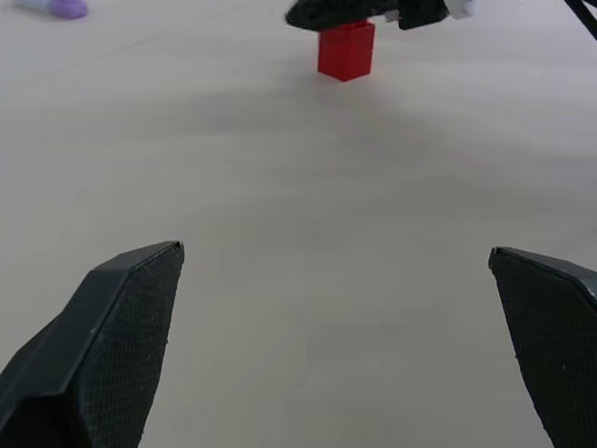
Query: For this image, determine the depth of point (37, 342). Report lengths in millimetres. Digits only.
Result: 62
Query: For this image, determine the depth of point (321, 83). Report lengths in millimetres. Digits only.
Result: 362
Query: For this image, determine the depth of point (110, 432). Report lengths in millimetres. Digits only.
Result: 65
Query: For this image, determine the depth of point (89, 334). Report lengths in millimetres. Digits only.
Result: 63
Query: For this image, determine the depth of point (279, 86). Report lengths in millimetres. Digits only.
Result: 358
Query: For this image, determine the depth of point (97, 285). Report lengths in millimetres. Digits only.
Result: 73
